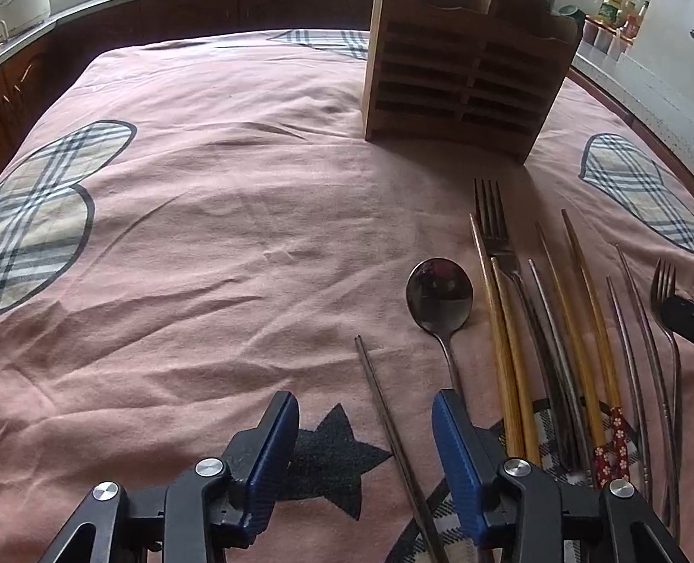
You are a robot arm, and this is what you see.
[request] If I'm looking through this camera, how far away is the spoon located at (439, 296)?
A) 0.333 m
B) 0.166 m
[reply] B)
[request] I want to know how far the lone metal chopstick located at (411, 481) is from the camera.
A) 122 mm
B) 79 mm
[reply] A)
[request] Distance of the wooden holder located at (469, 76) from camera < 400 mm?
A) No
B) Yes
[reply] B)
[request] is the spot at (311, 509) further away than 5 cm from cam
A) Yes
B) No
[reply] A)
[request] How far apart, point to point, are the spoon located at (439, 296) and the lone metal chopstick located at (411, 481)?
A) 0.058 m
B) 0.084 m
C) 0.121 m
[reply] B)
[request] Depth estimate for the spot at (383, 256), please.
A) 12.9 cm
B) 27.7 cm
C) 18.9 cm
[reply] C)
